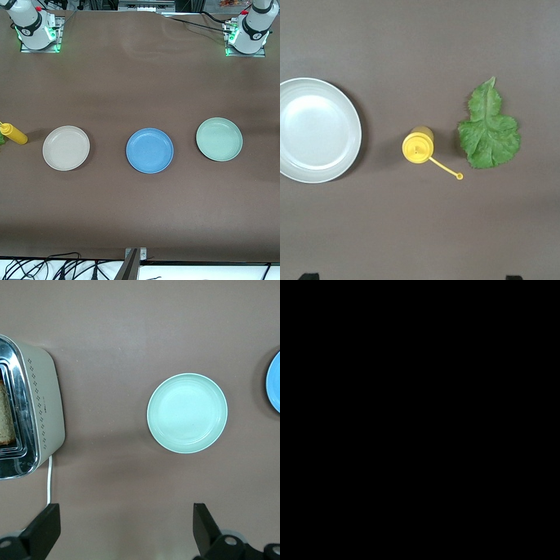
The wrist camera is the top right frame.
The physical width of the lettuce leaf at pixel (488, 130) comes out to 3.9 inches.
Measured in 3D, the distance from the mustard bottle at pixel (418, 145) to the lettuce leaf at pixel (488, 130) is 7.4 inches.
Taking its longest dimension, the lettuce leaf at pixel (488, 130) measures about 5.6 inches.
Between the mustard bottle at pixel (418, 145) and the lettuce leaf at pixel (488, 130), the more distant from the lens is the lettuce leaf.
